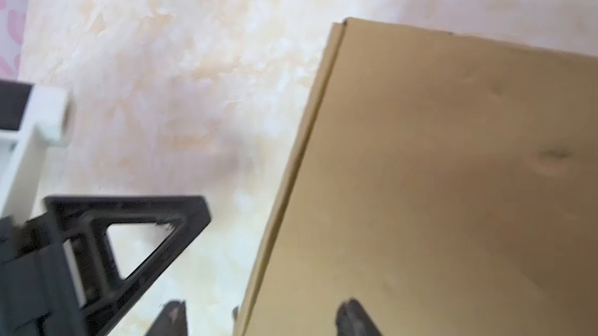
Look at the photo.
left or right of the gripper, the cardboard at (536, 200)?
right
Where does the cardboard lie vertically with respect to the gripper's line of approach, according to the wrist camera? Give it in metres.
up: 0.019 m
